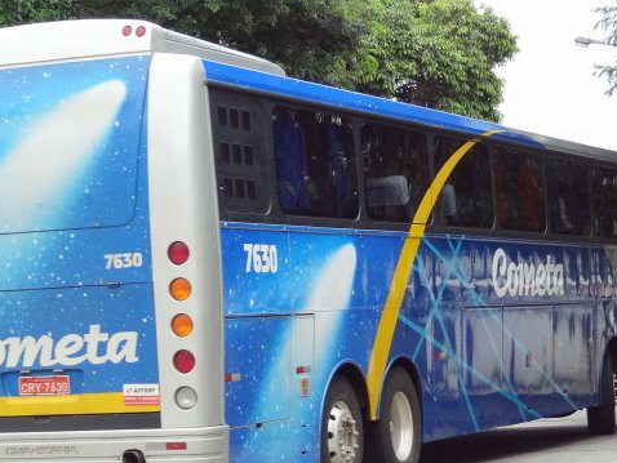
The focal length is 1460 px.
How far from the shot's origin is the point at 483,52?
47.9m

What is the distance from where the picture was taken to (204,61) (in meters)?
10.3

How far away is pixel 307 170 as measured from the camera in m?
11.7

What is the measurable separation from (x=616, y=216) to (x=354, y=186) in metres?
8.04

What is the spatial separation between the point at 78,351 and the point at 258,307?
139 cm

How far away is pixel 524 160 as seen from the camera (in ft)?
54.4

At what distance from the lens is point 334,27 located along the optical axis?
22549 millimetres

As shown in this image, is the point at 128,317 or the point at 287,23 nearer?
the point at 128,317

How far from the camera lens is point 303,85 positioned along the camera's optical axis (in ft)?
38.7

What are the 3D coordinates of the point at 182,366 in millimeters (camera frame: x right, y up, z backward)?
(-850, -916, -9802)

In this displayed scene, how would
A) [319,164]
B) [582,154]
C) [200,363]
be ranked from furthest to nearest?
[582,154] > [319,164] > [200,363]

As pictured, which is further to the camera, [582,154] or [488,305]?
[582,154]

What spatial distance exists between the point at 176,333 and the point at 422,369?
4.31m

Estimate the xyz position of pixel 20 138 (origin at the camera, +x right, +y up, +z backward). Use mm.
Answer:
(-2072, 668, -10416)

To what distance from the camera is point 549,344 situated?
17.0m

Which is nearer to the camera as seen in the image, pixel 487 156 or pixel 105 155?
pixel 105 155

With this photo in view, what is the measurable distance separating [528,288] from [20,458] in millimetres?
7819

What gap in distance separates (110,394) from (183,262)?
1.05 meters

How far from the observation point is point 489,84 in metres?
45.9

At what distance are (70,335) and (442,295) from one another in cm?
506

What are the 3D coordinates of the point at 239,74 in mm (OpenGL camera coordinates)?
(-514, 1171, -10834)

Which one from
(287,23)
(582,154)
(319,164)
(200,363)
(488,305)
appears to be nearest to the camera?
(200,363)

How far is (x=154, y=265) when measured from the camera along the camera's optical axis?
9.91 metres
